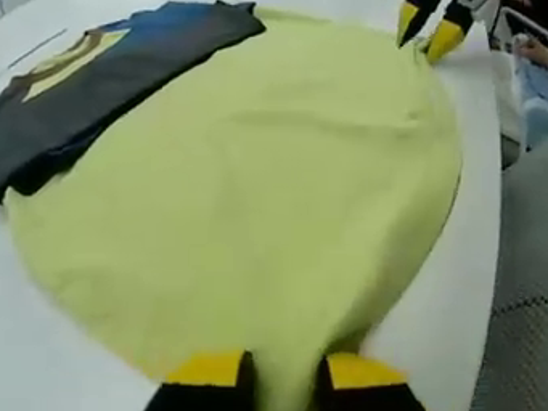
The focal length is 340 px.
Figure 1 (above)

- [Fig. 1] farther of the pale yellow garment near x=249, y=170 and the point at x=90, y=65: point at x=90, y=65
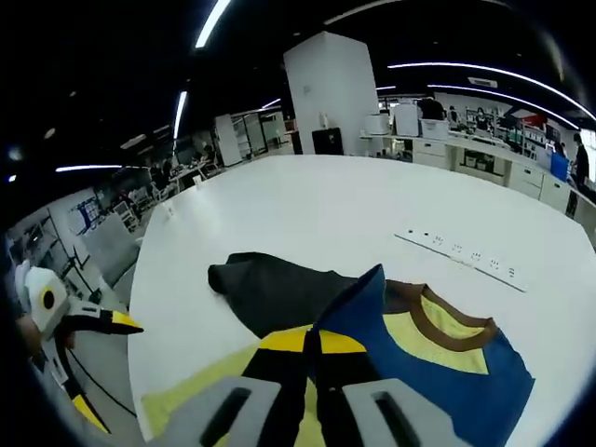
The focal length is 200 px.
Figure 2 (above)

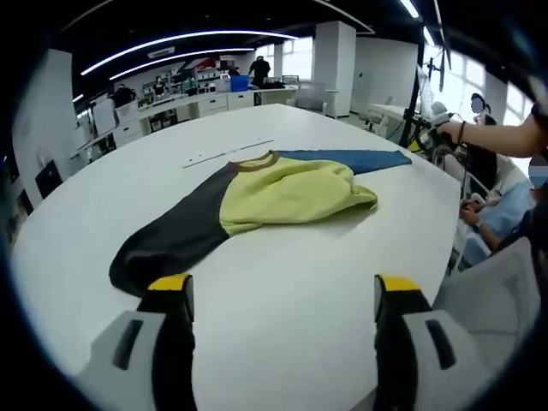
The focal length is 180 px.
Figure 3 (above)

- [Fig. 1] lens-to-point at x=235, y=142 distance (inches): 7.7
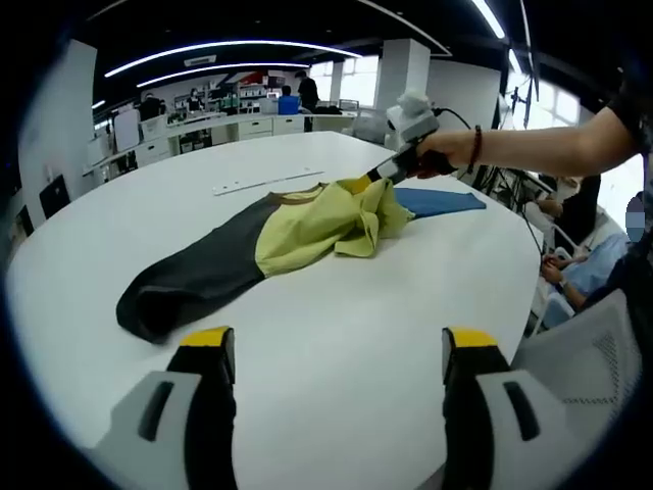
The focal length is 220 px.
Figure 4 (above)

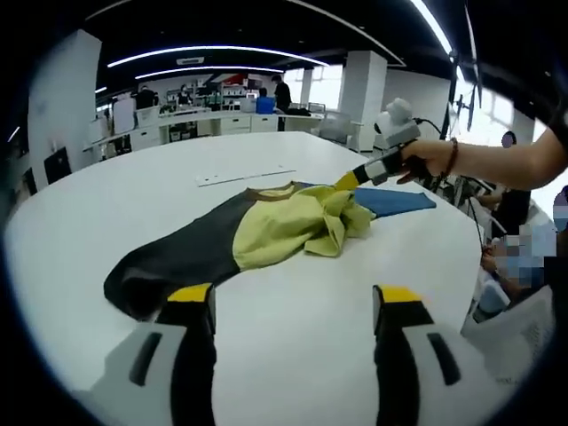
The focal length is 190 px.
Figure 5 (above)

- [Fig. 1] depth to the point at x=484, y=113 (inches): 8.8
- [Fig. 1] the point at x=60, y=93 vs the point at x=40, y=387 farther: point at x=60, y=93
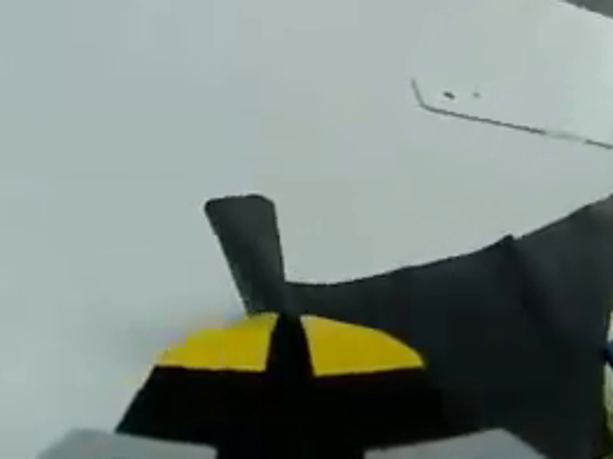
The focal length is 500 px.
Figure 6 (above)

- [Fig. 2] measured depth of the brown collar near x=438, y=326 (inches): 7.3
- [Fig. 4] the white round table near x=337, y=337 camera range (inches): 8.0
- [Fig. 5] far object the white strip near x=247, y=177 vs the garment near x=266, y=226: white strip
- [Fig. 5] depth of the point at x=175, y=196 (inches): 15.1
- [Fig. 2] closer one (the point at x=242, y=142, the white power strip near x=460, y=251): white power strip near x=460, y=251
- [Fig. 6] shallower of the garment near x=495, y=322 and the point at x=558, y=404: point at x=558, y=404
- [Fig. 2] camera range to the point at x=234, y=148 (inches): 205.9
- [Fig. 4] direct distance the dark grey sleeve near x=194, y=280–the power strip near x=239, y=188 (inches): 11.4
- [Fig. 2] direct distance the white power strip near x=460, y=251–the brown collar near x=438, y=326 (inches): 6.9
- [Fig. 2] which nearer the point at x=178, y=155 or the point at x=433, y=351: point at x=433, y=351
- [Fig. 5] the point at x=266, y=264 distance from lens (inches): 10.1
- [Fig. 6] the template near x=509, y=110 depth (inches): 16.7
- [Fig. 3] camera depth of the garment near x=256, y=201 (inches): 12.4
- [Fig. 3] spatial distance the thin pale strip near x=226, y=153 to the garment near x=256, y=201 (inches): 9.7
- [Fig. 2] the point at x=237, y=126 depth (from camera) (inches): 197.8
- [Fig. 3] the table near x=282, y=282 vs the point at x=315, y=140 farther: point at x=315, y=140
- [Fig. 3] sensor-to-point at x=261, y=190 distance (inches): 13.4
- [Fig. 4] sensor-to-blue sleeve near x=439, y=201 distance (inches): 18.7
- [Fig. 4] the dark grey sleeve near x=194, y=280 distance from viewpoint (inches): 9.1
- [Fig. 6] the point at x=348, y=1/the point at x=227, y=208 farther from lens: point at x=348, y=1
